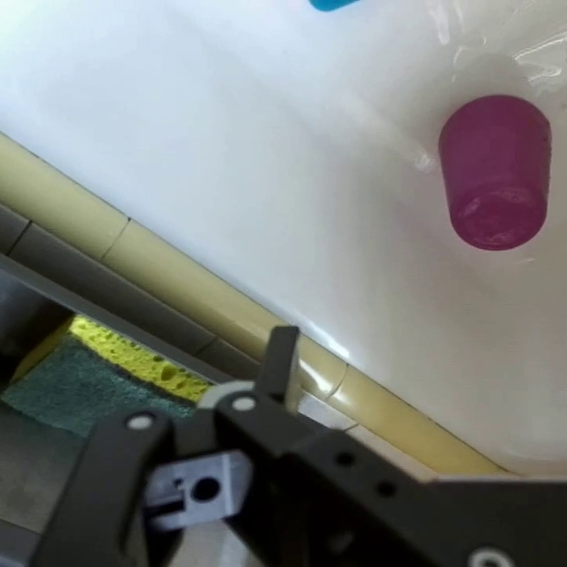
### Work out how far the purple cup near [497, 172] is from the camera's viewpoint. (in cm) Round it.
roughly 34 centimetres

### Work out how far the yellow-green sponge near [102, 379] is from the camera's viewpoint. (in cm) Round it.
roughly 24 centimetres

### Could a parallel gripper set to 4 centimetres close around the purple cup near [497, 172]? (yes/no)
no

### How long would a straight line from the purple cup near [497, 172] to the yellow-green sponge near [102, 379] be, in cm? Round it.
roughly 24 centimetres

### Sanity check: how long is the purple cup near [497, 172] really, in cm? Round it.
roughly 10 centimetres

